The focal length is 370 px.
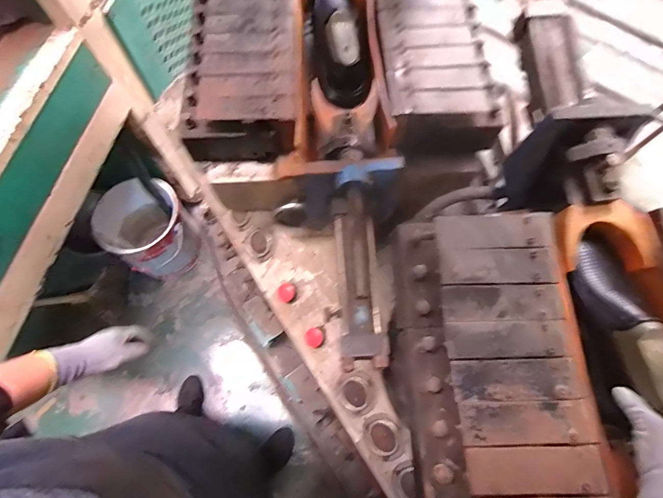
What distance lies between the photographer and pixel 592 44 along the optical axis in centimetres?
223.1

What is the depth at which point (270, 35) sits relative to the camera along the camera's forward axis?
0.686m

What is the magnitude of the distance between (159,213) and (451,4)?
1.467 metres

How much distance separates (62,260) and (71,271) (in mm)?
63

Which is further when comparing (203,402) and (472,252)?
(203,402)

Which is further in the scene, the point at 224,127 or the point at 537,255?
the point at 224,127

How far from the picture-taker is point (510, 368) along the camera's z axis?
18.30 inches

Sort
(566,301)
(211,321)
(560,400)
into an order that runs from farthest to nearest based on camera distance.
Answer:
(211,321)
(566,301)
(560,400)

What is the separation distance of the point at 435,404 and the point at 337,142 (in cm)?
39.1

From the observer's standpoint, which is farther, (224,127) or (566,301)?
(224,127)

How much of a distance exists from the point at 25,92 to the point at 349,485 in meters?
1.498

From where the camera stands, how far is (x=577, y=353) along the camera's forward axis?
1.587 ft

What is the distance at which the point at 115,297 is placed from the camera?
1593 millimetres

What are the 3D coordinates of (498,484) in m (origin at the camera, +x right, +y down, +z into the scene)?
(0.190, 0.269, 0.423)

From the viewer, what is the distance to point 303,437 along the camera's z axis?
1.422m

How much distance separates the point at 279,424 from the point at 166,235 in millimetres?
833

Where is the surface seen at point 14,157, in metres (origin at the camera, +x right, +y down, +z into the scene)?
(-0.663, -0.190, 0.777)

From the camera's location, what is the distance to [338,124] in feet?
1.920

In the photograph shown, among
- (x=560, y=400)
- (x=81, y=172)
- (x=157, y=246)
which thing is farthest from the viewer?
(x=157, y=246)

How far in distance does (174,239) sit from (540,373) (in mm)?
1274

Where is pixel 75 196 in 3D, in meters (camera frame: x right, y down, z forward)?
(-0.664, -0.136, 0.964)

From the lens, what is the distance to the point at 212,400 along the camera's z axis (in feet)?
4.726

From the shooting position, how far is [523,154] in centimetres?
59.4
